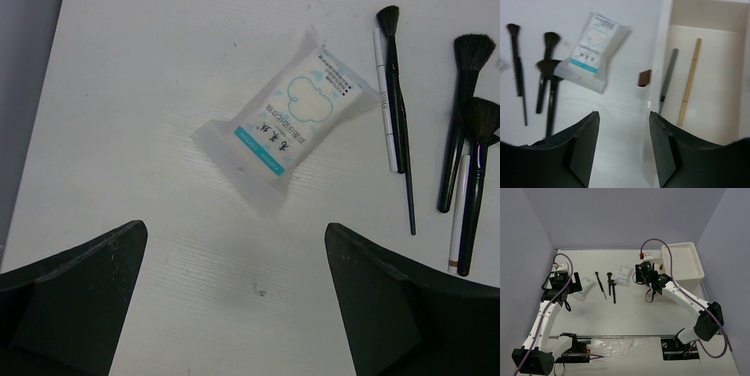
The spot at (x=75, y=283) is at a depth of 4 inches.
The spot at (x=191, y=360) has a depth from the camera of 13 inches.
Seen from the camera, the thin black brush at (x=398, y=117) lies at a depth of 13 inches.
